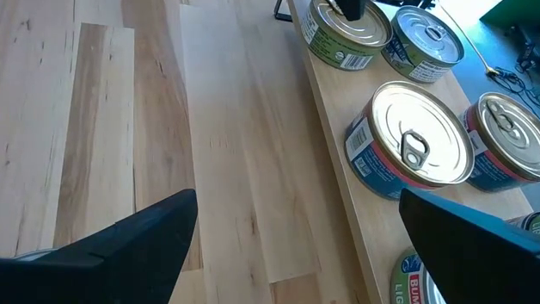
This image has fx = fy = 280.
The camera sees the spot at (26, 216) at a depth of 0.174 metres.
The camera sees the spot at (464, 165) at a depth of 0.193 metres.
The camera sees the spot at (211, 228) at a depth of 0.206 metres.
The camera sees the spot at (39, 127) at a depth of 0.202 metres.
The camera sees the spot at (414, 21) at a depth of 0.288 metres.
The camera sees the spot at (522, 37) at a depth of 2.629 metres.
